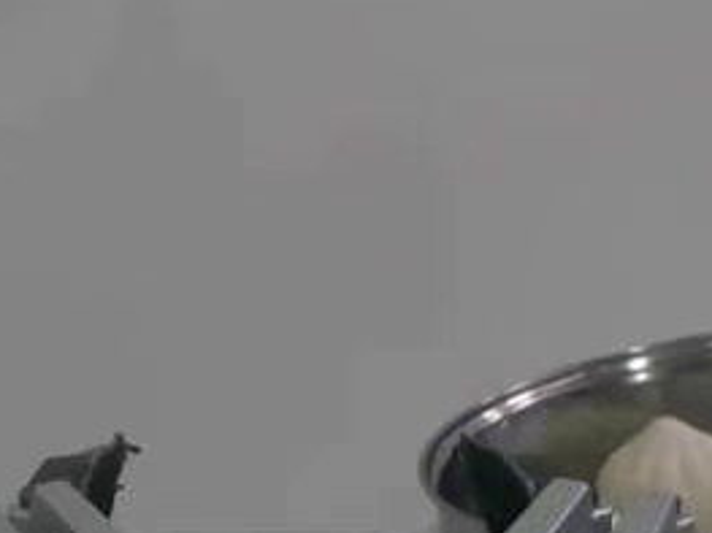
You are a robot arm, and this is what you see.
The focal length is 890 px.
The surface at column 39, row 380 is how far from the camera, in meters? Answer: approx. 0.637 meters
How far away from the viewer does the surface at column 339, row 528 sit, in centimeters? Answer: approx. 69.3 centimeters
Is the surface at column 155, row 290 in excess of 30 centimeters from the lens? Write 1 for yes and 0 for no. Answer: 1
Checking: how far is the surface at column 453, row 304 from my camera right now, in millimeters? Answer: approx. 684 millimeters
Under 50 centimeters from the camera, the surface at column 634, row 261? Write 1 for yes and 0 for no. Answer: 0
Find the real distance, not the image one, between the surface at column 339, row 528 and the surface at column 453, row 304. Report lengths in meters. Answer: approx. 0.194 meters
